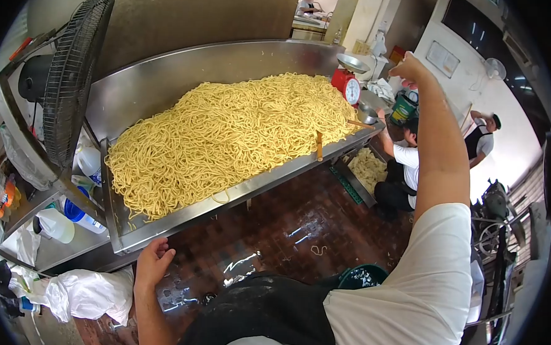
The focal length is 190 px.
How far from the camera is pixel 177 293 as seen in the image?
40.30 inches

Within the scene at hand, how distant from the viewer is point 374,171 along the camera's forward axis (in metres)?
1.867

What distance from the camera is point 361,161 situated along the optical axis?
1.906 m

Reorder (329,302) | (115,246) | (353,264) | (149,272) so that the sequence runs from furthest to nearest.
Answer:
(353,264) > (115,246) > (149,272) > (329,302)

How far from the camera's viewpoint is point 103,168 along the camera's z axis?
1.986 ft

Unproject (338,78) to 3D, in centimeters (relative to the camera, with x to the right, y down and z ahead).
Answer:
(45.5, -66.5, 120.1)

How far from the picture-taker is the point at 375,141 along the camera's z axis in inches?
92.53

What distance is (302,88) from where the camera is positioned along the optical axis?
106.6 cm

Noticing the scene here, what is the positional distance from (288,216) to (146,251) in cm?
127.8

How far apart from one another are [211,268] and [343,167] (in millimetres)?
1560

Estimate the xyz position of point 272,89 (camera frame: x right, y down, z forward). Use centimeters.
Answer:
(-1.3, -45.1, 98.4)

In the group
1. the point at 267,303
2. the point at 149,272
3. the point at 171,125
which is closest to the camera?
the point at 267,303

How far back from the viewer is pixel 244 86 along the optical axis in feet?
3.093

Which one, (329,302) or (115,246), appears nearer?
(329,302)

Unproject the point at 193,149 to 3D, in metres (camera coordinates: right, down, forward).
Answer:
(-0.312, -0.088, 0.689)

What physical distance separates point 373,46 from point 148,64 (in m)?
1.924

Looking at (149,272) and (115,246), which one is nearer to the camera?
(149,272)

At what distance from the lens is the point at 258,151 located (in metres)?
0.773

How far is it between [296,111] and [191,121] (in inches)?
20.43

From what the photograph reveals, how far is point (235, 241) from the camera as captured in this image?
4.409 ft

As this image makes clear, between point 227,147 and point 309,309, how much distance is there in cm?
62.7

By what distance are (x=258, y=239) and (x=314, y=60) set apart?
1391mm

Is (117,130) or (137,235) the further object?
(117,130)
